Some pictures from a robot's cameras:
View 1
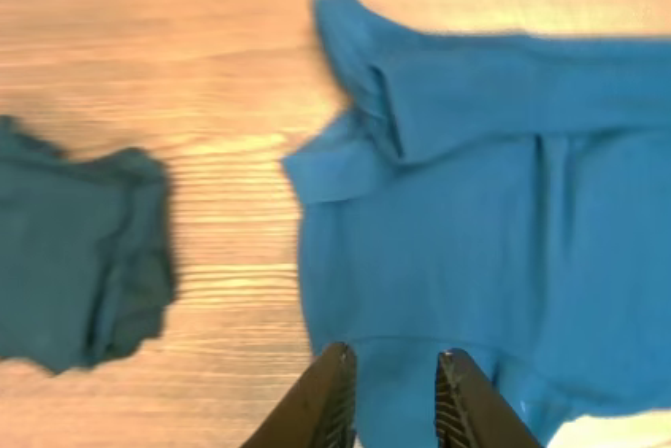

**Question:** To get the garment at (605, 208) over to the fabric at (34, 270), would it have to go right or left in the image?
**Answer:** left

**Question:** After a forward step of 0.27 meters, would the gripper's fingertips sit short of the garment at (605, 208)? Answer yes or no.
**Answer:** Yes

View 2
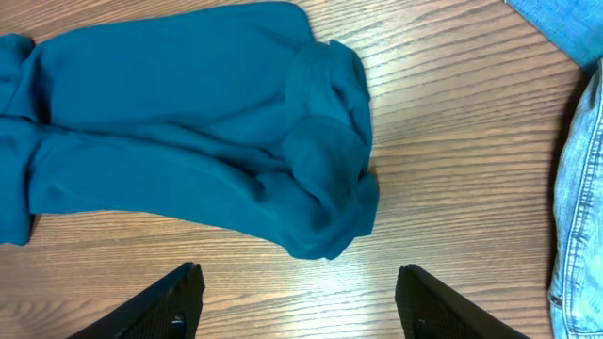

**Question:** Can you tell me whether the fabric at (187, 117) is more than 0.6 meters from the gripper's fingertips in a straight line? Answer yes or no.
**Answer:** No

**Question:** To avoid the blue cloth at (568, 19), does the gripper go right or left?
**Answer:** left

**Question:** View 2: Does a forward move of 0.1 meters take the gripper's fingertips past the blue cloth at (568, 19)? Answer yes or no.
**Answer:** No

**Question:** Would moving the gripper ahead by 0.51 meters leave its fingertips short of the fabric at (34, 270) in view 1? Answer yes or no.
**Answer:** No

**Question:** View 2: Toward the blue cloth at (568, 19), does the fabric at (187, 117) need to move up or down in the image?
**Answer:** up

